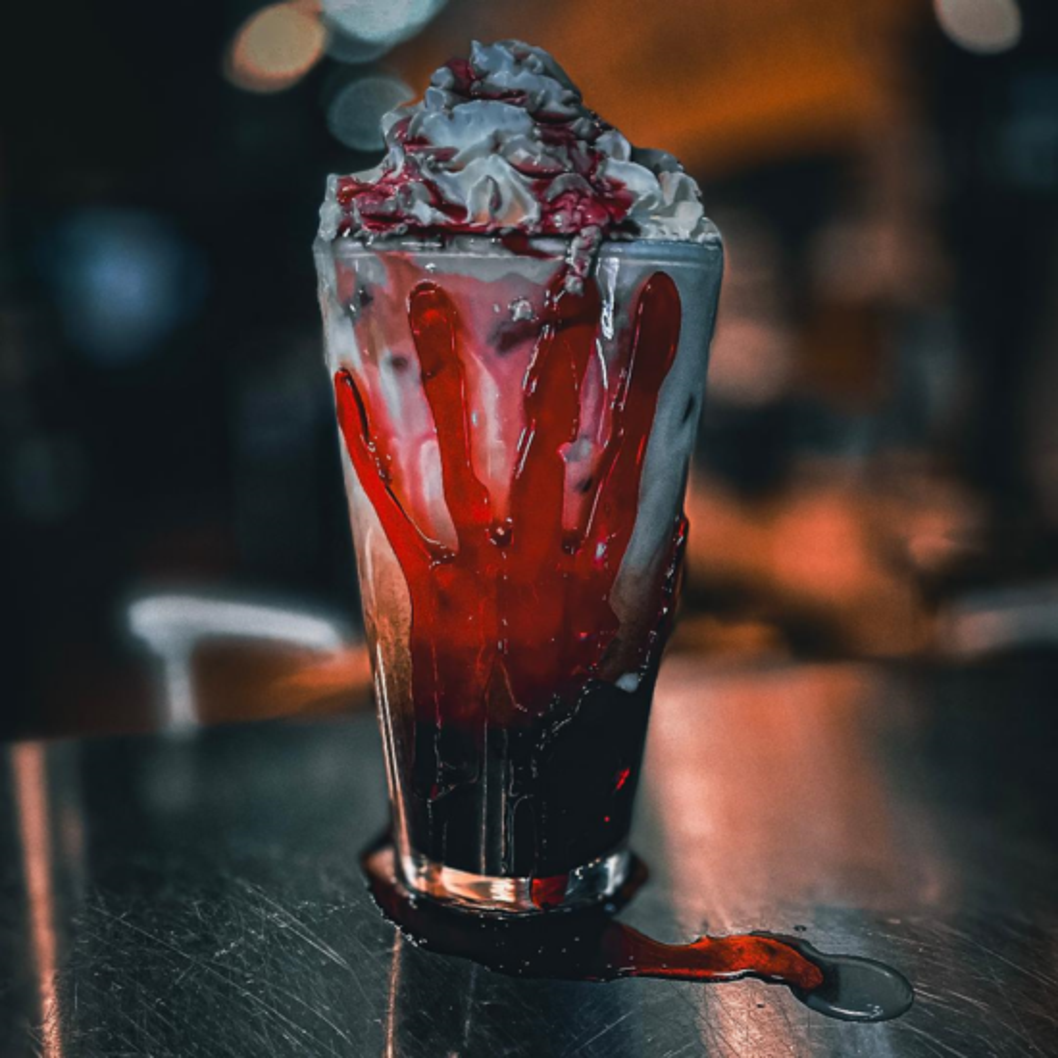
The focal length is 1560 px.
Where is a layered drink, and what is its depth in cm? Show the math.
Location: (516, 464)
Endpoints: (508, 41), (516, 910)
Span in pixels = √((516 - 508)² + (910 - 41)²) = 869 px
Real span ≈ 19.0 cm
Depth = focal length · real span / span in pixels = 1560 · 19.0 / 869 = 34.1 cm
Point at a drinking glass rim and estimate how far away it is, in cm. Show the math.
Location: (537, 245)
Endpoints: (314, 245), (722, 249)
Span in pixels = √((722 - 314)² + (249 - 245)²) = 408 px
Real span ≈ 8.5 cm
Depth = focal length · real span / span in pixels = 1560 · 8.5 / 408 = 32.5 cm
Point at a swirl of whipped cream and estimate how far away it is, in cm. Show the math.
Location: (512, 164)
Endpoints: (331, 179), (697, 187)
Span in pixels = √((697 - 331)² + (187 - 179)²) = 366 px
Real span ≈ 7.8 cm
Depth = focal length · real span / span in pixels = 1560 · 7.8 / 366 = 33.2 cm
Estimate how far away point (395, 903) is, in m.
0.36
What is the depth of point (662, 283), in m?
0.33
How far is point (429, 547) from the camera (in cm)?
34.4
